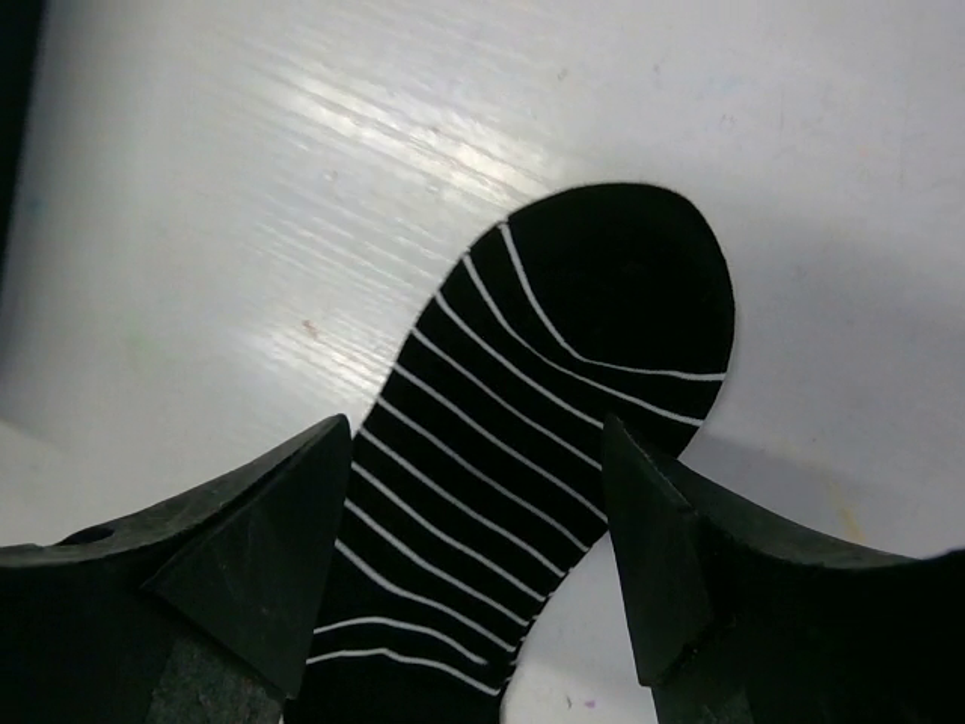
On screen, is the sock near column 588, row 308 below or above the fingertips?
In the image, the sock near column 588, row 308 is above the fingertips.
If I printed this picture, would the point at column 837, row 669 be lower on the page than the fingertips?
Yes.
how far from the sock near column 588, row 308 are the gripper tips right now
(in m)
Measured from the fingertips, the sock is 0.045 metres away.
